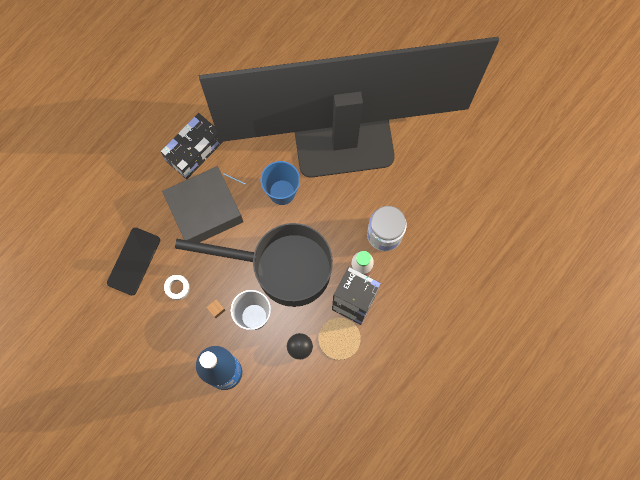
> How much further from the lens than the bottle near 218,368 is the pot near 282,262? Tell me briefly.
Roughly 0.28 m farther from the camera.
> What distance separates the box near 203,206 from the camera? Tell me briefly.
Roughly 1.92 m.
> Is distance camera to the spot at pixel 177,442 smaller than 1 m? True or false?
false
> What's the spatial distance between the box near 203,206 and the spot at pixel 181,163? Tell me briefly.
I'd say 0.11 m.
